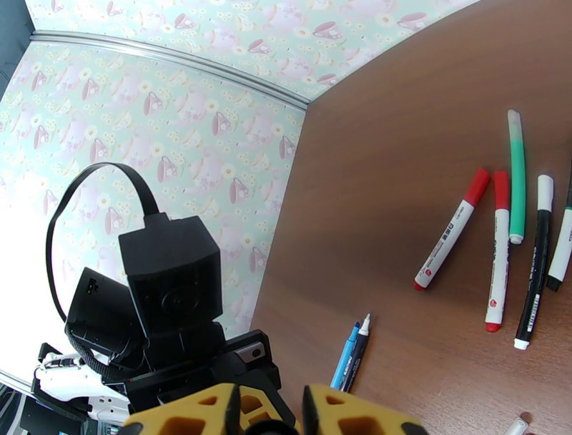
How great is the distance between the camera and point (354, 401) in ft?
0.245

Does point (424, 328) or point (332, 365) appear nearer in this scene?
point (424, 328)

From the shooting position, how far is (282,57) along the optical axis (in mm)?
633

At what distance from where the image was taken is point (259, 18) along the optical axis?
1.642ft

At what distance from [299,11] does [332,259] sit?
48.3cm

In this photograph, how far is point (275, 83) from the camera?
0.758 meters

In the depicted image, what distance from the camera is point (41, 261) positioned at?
1.926 feet

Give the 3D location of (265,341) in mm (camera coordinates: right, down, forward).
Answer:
(-8, 64, 185)

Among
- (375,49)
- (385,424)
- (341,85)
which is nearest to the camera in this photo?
(385,424)

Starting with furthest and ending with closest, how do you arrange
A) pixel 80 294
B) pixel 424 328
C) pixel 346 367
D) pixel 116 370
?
pixel 346 367 > pixel 424 328 > pixel 116 370 > pixel 80 294

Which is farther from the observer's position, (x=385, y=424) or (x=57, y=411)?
(x=57, y=411)

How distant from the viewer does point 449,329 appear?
24.9 cm

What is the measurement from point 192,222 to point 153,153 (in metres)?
0.654

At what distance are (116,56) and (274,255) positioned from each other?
71.1cm

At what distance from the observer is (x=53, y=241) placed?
0.602m

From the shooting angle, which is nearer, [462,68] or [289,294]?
[462,68]

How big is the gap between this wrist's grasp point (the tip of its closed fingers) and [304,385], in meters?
0.407

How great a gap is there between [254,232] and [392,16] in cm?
61.8

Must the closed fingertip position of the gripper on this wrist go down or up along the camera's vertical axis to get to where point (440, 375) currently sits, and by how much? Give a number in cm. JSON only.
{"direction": "down", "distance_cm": 8.2}

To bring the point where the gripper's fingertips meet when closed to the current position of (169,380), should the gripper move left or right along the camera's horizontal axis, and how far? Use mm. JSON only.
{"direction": "left", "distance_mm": 62}

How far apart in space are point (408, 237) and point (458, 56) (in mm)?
268

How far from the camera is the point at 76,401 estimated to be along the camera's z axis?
28.8 centimetres

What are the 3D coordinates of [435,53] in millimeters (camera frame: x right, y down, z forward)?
(236, -280, 332)

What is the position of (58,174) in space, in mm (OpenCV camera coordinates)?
(-563, -167, 597)

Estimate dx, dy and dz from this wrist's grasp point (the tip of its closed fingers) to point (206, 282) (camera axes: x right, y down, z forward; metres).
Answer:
(-0.033, -0.031, 0.038)

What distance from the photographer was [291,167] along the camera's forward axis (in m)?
0.825

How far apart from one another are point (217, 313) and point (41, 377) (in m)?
0.344
